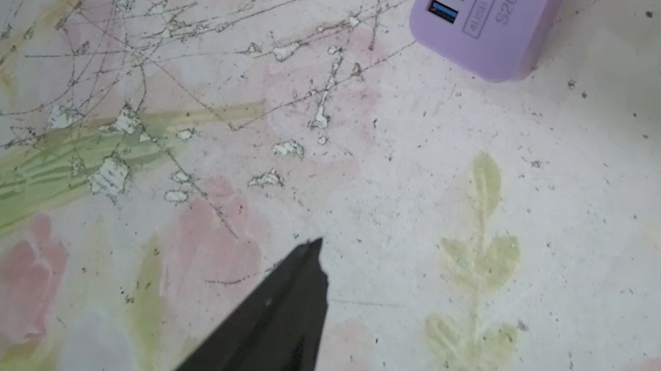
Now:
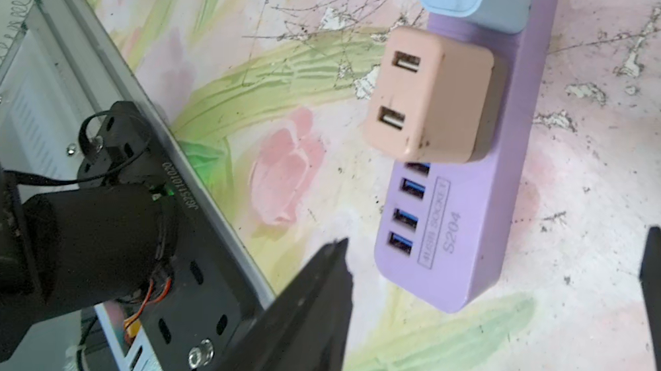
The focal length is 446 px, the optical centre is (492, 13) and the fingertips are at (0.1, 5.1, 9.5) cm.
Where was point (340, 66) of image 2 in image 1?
[73, 164]
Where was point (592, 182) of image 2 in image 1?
[300, 228]
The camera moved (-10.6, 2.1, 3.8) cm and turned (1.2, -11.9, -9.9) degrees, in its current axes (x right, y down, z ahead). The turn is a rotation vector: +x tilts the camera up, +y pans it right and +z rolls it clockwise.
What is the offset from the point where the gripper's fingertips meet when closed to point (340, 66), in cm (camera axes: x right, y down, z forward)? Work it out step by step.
Match in image 1: (73, 164)
Lens distortion: small
Corrected for the turn = (73, 164) rotated by (-1.2, 11.9, 9.9) degrees = (203, 94)
Disparity in x = 203 - 340 = -137 px
Pixels from centre = 203 - 492 = -289 px
Depth = (focal length * move right - pixels from centre * move ahead) / disparity = (446 * (-10.6) - (-289) * 3.8) / (-137) = (-4727.6 - (-1098.2)) / (-137) = -3629.4 / (-137) = 26.5 cm
Right of the camera: about -9.0 cm
Down from the camera: about 2.9 cm
Offset = (right, down, depth) - fingertips = (-9.0, 2.9, 26.5) - (0.1, 5.1, 9.5) = (-9.1, -2.2, 17.0) cm
If I closed now, would that point be between the fingertips? no
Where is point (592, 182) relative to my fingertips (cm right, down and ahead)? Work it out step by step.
Match in image 1: (300, 228)
Lens distortion: small
Corrected for the turn = (300, 228) rotated by (-1.2, 11.9, 9.9) degrees = (369, 197)
Disparity in x = 369 - 592 = -223 px
Pixels from centre = 369 - 492 = -123 px
Depth = (focal length * move right - pixels from centre * move ahead) / disparity = (446 * (-10.6) - (-123) * 3.8) / (-223) = (-4727.6 - (-467.4)) / (-223) = -4260.2 / (-223) = 19.1 cm
Right of the camera: about 4.3 cm
Down from the camera: about 6.8 cm
Offset = (right, down, depth) - fingertips = (4.3, 6.8, 19.1) - (0.1, 5.1, 9.5) = (4.2, 1.7, 9.6) cm
If I closed now, would that point be between the fingertips? no
